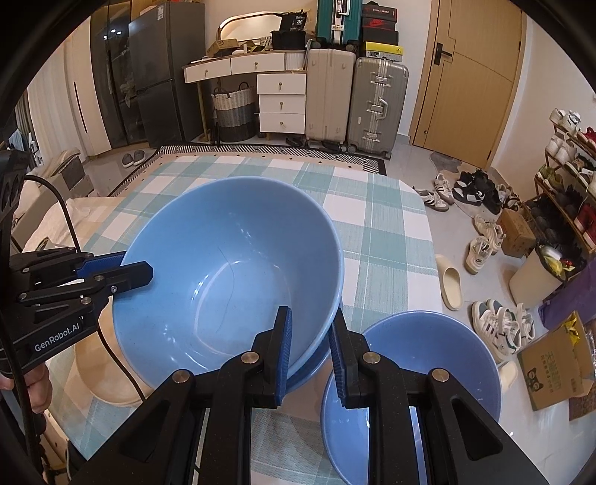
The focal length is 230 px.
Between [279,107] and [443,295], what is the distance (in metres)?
1.81

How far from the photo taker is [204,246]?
22.1cm

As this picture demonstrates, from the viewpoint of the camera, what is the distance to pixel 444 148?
1.99 metres

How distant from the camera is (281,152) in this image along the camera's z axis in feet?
5.66

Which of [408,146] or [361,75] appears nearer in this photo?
[361,75]

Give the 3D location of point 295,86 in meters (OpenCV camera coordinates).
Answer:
(-0.105, -1.344, 1.420)

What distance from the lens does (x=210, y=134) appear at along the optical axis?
201.0cm

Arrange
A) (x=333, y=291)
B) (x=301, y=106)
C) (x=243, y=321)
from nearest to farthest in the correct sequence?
(x=333, y=291) < (x=243, y=321) < (x=301, y=106)

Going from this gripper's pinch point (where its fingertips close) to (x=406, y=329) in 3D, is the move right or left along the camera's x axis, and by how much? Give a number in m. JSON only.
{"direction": "right", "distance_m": 0.101}

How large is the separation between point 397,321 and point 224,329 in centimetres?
17.0

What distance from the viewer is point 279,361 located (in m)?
0.09

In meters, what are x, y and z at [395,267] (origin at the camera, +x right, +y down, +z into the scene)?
(0.150, 0.015, 0.377)

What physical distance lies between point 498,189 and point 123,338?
7.744 feet

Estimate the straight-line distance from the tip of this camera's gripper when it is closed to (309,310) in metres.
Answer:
0.04

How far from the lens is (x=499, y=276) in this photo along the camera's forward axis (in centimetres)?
101.4

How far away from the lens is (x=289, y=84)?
140.9 centimetres

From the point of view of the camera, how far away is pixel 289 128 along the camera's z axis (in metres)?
1.74

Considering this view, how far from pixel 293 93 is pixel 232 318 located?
1.86 m

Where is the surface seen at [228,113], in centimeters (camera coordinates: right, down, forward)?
(-72.4, -131.0, 167.4)

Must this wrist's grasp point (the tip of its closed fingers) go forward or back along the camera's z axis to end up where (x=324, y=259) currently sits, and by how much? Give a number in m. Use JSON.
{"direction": "forward", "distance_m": 0.035}

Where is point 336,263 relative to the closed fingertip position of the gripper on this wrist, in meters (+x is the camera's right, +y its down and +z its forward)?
(0.016, -0.033, 0.014)

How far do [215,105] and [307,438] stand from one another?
7.572 ft

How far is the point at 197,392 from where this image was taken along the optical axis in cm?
6.8

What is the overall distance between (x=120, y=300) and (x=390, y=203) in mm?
520

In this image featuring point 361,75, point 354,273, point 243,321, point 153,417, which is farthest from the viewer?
point 361,75

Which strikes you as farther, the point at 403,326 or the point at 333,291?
the point at 403,326

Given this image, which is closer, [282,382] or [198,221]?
[282,382]
